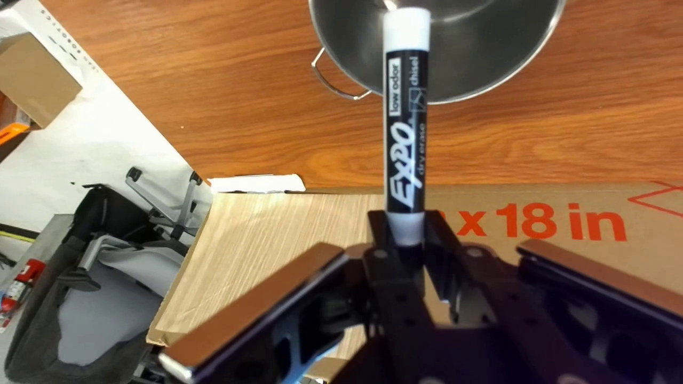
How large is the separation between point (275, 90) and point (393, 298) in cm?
23.7

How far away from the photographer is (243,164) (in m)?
0.393

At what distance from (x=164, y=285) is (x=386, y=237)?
75.94 inches

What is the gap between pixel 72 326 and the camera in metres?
1.625

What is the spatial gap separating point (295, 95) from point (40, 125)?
1367 millimetres

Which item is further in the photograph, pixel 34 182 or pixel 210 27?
pixel 34 182

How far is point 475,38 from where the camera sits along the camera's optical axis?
200 millimetres

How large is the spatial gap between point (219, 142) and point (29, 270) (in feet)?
8.874

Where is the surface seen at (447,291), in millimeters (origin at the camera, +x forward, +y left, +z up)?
(139, -38, -35)

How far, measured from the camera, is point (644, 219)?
0.903 feet

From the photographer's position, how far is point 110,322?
173.7 centimetres

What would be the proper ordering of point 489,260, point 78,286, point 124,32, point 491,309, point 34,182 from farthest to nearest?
1. point 34,182
2. point 78,286
3. point 124,32
4. point 489,260
5. point 491,309

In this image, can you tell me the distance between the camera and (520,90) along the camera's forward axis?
0.249 m

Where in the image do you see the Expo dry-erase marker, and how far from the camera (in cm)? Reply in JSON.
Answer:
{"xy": [406, 133], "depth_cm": 15.0}

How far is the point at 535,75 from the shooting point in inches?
9.33

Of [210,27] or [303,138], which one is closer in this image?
[210,27]

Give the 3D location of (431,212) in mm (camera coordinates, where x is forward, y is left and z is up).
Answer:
(168, -39, -8)

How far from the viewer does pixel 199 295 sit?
14.87 inches
